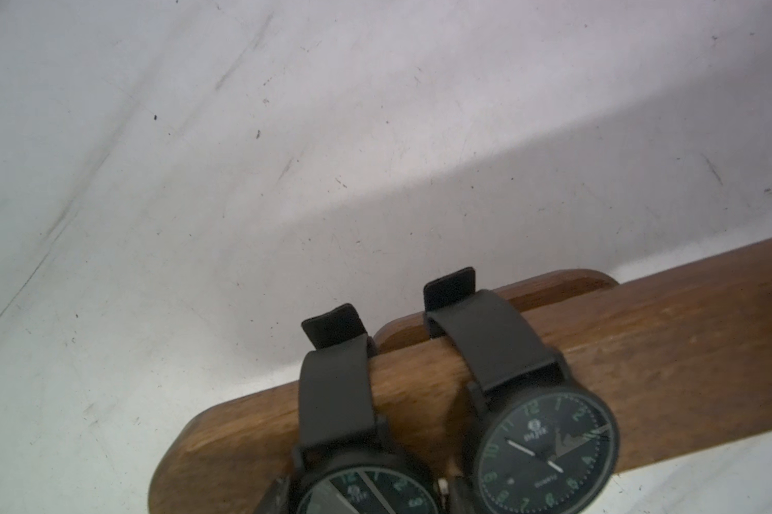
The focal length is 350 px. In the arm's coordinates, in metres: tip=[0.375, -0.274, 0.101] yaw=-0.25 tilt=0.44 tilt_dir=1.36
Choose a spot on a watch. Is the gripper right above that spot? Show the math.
Watch: at (347, 446)
Going straight down, the gripper lands at: (364, 492)
Error right in the picture ≈ -0.004 m
Error up in the picture ≈ 0.016 m
Picture right, in the arm's axes = (cos(yaw), sin(yaw)) = (cos(-0.25), sin(-0.25)) = (0.969, -0.247)
Picture up, in the arm's axes = (-sin(yaw), cos(yaw)) = (0.247, 0.969)
Move = error right * picture right + error up * picture up = -0.004 * (0.969, -0.247) + 0.016 * (0.247, 0.969) = (0.000, 0.016) m
Target = tip + move = (0.375, -0.274) + (0.000, 0.016) = (0.375, -0.258) m
Length of the move = sqrt(0.000^2 + 0.016^2) = 0.016 m
Lined up (within 0.02 m)? 0.016 < 0.02, so yes
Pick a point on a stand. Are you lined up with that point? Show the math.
Stand: at (655, 359)
Going straight down, the gripper lands at: (364, 492)
Error right in the picture ≈ 0.074 m
Error up in the picture ≈ 0.035 m
Picture right, in the arm's axes = (cos(yaw), sin(yaw)) = (cos(-0.25), sin(-0.25)) = (0.969, -0.247)
Picture up, in the arm's axes = (-sin(yaw), cos(yaw)) = (0.247, 0.969)
Move = error right * picture right + error up * picture up = 0.074 * (0.969, -0.247) + 0.035 * (0.247, 0.969) = (0.080, 0.016) m
Target = tip + move = (0.375, -0.274) + (0.080, 0.016) = (0.455, -0.258) m
Length of the move = sqrt(0.080^2 + 0.016^2) = 0.082 m
Lined up (within 0.02 m)? 0.082 >= 0.02, so no
